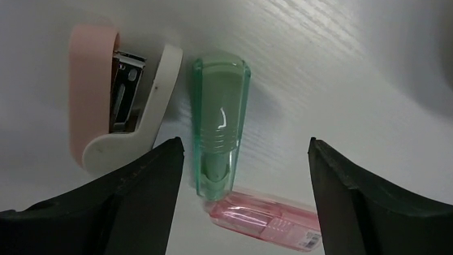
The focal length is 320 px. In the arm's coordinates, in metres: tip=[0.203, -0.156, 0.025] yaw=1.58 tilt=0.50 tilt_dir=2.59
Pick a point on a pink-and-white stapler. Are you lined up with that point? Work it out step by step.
Pink-and-white stapler: at (97, 102)
Going straight down, the gripper lands at: (237, 131)
Offset right in the image ≈ -0.059 m
Offset up in the image ≈ 0.030 m
Image right, in the arm's axes = (cos(yaw), sin(yaw)) = (cos(1.58), sin(1.58)) = (-0.009, 1.000)
Image up, in the arm's axes = (-sin(yaw), cos(yaw)) = (-1.000, -0.009)
Move = offset right × image right + offset up × image up = -0.059 × (-0.009, 1.000) + 0.030 × (-1.000, -0.009) = (-0.029, -0.059) m
Goal = tip + move = (0.203, -0.156) + (-0.029, -0.059) = (0.174, -0.215) m
Distance to move = √((-0.029)² + (-0.059)²) = 0.066 m
Lined up (within 0.02 m)? 0.066 ≥ 0.02, so no
